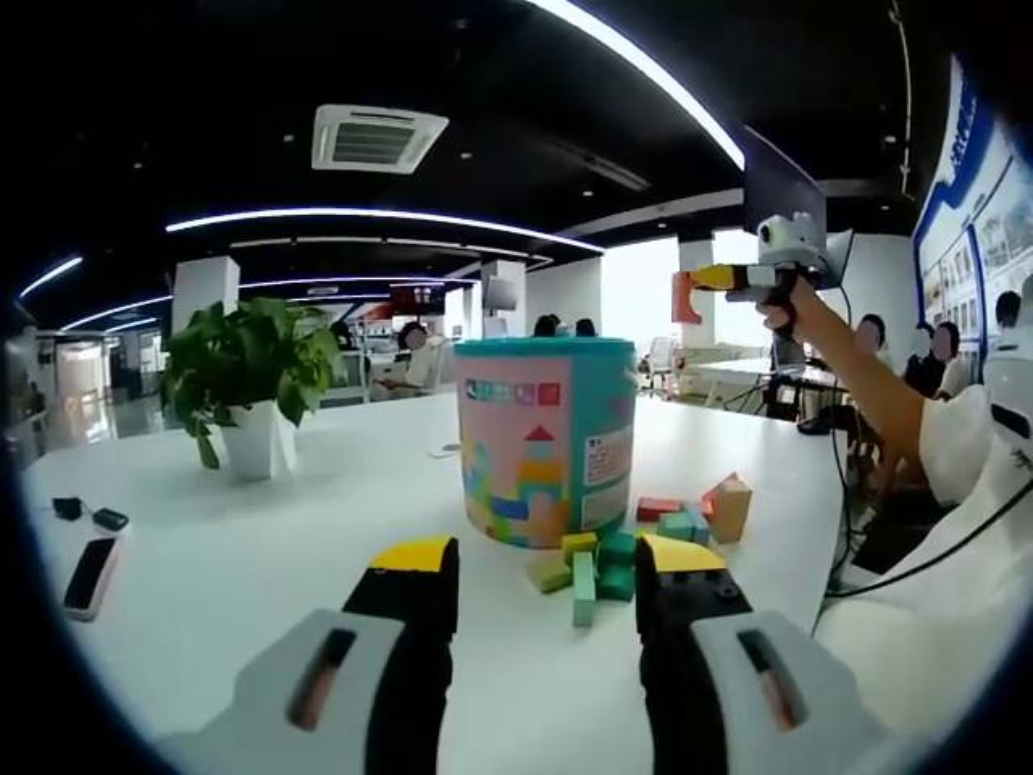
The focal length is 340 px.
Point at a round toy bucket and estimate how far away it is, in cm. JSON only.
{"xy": [546, 404], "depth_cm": 29.0}
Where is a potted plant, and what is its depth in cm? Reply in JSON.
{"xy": [246, 372], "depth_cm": 34.0}
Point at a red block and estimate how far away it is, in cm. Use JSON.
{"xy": [651, 507], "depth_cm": 36.4}
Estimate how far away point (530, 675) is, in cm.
16.4
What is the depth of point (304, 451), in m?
0.566
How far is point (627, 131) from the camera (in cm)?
242.8
